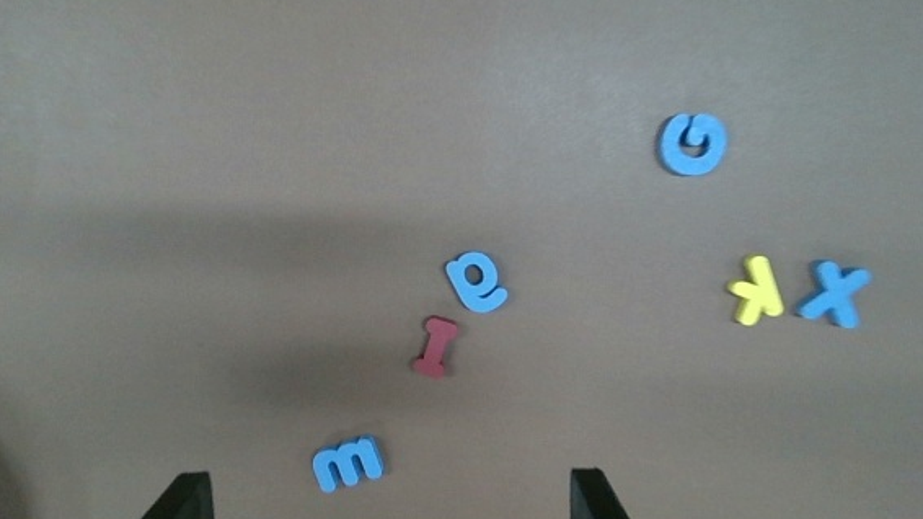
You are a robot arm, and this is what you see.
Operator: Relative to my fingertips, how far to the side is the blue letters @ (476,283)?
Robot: 1.4 in to the right
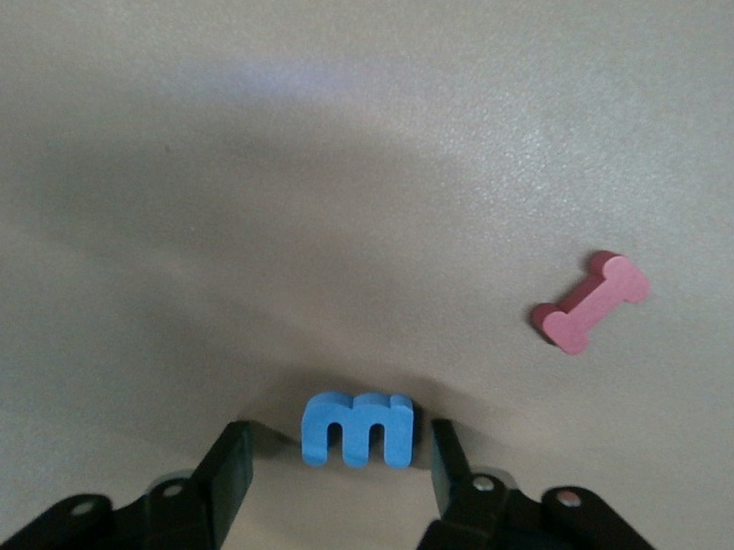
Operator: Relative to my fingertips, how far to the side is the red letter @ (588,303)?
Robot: 3.0 in to the right
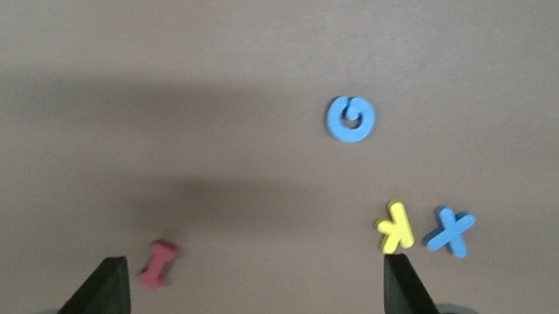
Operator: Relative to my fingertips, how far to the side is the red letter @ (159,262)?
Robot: 2.9 in to the left
